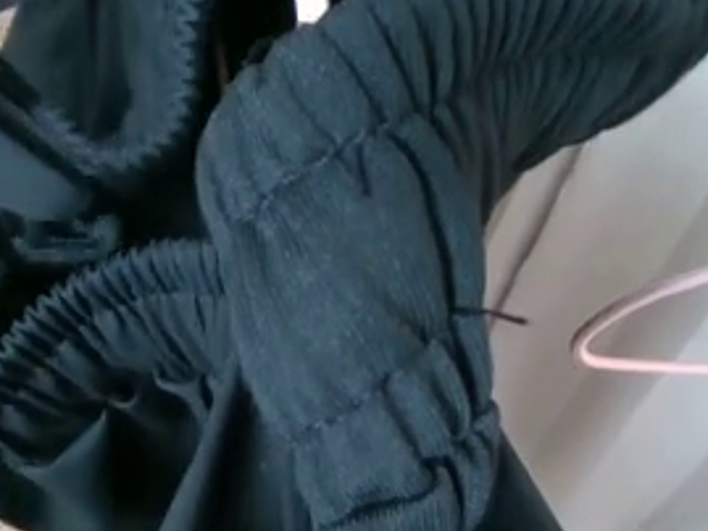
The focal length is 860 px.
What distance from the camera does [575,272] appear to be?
3.510 feet

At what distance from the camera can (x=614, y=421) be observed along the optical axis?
3.715 feet

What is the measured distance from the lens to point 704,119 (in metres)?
0.88

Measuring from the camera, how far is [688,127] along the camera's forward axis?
88.9 cm

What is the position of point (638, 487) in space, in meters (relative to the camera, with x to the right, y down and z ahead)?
(0.397, 0.315, 1.198)

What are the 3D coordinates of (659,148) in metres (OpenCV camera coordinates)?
(0.312, -0.118, 0.918)

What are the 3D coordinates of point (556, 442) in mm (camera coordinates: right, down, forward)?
(300, 269, 1274)

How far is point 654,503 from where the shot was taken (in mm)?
1218

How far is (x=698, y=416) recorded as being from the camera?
106.2 centimetres

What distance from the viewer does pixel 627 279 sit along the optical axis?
1.04 metres

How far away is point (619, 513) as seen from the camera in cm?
125.7

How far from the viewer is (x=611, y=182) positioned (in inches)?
38.05
